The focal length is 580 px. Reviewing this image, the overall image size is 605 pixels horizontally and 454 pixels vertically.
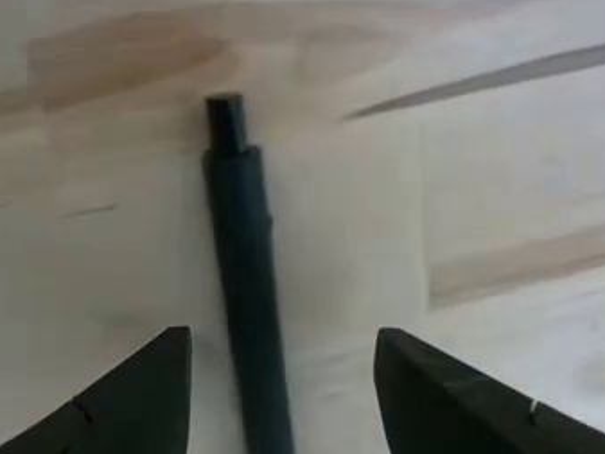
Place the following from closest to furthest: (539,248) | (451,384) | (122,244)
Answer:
(451,384), (122,244), (539,248)

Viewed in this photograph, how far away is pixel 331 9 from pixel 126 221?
0.05 metres

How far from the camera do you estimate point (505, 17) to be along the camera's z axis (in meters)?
0.11

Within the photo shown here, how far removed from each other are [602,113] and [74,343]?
11.4 cm

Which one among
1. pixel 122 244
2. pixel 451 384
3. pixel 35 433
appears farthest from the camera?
pixel 122 244

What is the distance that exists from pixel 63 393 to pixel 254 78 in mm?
71

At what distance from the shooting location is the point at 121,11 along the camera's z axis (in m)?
0.09

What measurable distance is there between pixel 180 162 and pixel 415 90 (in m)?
0.04

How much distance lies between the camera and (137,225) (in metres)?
0.10

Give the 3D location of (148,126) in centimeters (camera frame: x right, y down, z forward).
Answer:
(-2.6, -1.7, 9.7)

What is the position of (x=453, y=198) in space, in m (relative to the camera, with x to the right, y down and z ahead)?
(0.029, -0.006, 0.121)

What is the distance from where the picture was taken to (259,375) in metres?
0.12

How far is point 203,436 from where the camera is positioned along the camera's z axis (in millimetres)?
124

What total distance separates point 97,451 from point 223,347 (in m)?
0.06

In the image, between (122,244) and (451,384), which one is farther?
(122,244)

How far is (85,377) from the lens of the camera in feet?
0.36

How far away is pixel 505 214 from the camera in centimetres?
12.6

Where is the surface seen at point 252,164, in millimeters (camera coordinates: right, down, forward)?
(-9, -11, 103)

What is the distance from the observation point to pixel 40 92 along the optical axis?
0.295 feet

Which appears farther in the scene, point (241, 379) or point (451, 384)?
point (241, 379)

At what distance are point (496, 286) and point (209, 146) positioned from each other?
7.1cm

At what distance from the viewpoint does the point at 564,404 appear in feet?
0.50

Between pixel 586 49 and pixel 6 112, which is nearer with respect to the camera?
pixel 6 112
